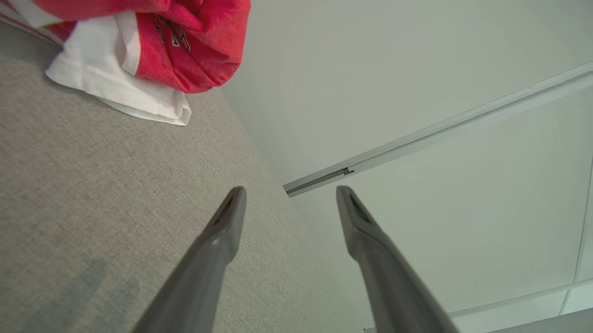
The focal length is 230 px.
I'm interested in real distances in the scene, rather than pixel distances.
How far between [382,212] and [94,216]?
806mm

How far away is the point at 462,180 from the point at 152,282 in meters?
0.844

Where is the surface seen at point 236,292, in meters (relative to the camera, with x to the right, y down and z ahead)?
(-0.054, 0.124, 0.214)

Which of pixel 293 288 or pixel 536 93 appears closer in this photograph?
pixel 293 288

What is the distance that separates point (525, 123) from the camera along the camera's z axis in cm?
61.4

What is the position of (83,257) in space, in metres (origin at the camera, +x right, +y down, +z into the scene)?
(-0.117, 0.053, 0.121)

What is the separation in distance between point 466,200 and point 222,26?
88.7cm

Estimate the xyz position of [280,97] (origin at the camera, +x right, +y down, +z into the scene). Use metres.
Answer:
(-0.041, -0.176, 0.633)

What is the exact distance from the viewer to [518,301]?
0.974 meters

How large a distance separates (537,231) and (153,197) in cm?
118.6

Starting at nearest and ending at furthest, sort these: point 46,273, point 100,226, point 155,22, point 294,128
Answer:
point 46,273 < point 100,226 < point 155,22 < point 294,128

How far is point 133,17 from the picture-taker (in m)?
0.148

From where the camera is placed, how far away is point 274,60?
1.929 ft

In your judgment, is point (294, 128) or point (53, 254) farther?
point (294, 128)

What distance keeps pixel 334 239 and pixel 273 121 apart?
51.4 cm

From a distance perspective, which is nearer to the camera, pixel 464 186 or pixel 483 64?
pixel 483 64

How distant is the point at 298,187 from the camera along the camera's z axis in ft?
2.592

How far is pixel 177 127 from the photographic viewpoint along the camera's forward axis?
0.230 meters

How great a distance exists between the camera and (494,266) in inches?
34.71

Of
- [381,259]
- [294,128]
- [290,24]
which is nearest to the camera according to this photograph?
[381,259]

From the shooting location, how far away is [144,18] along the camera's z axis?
0.154m

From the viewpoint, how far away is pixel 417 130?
0.649 metres

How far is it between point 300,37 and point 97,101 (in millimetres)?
500
